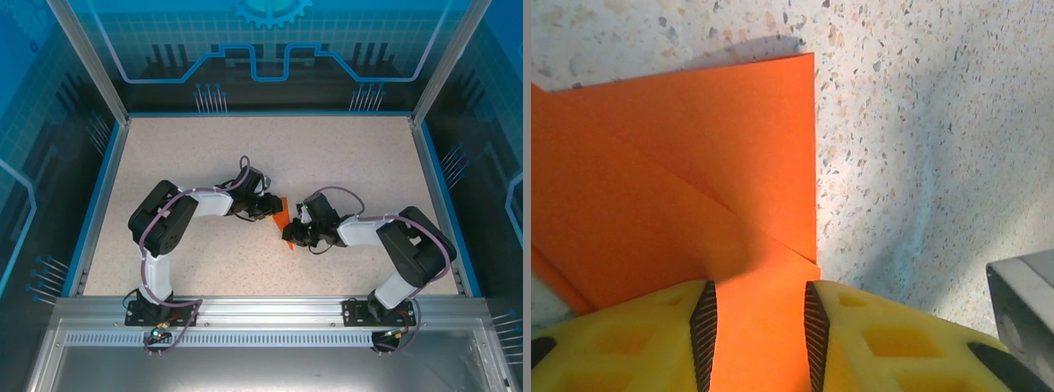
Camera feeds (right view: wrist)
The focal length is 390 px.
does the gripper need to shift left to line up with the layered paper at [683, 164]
yes
